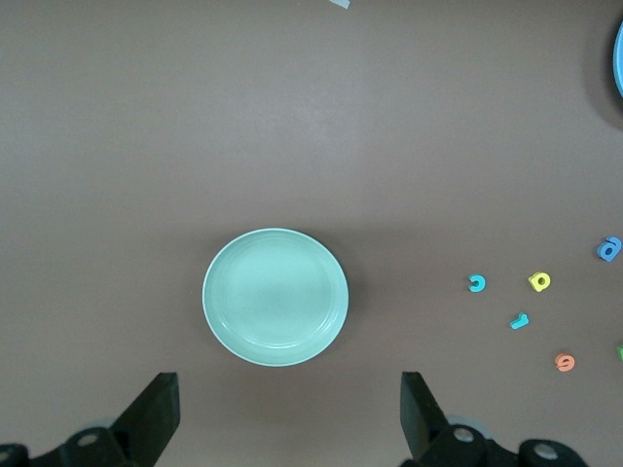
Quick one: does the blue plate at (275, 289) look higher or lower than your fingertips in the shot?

higher

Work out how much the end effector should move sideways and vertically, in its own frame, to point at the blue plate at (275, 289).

left by 1.8 inches / down by 1.7 inches

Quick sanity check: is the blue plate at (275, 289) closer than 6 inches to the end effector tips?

no

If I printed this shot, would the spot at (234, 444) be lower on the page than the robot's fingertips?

yes

